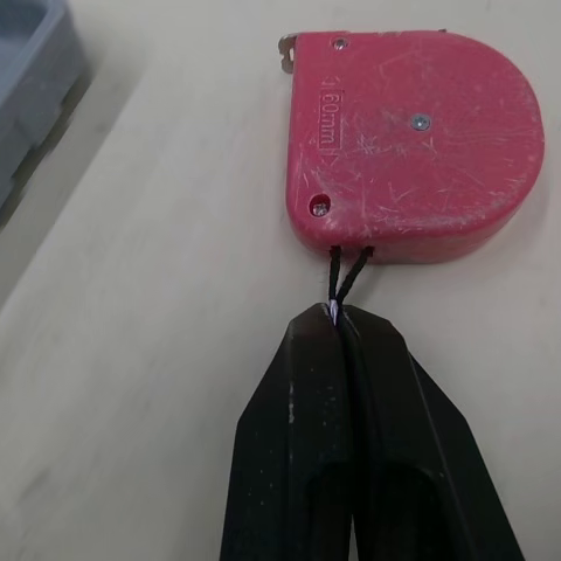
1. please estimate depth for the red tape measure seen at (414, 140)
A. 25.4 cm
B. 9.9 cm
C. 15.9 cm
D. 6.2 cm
B. 9.9 cm
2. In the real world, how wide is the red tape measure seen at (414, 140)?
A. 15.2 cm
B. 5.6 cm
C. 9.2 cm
B. 5.6 cm
